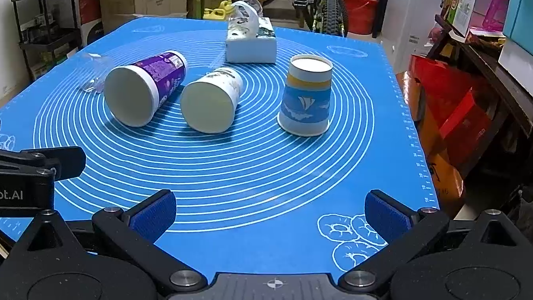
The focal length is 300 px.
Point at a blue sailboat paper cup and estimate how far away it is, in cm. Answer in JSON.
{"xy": [305, 106], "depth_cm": 34.5}
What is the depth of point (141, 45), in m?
0.58
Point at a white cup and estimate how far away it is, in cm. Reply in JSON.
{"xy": [211, 98], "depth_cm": 33.0}
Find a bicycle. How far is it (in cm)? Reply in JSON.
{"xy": [325, 14], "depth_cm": 89.9}
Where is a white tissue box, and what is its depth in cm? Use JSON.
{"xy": [243, 46], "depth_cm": 50.3}
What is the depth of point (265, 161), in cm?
32.2
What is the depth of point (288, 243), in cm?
23.9
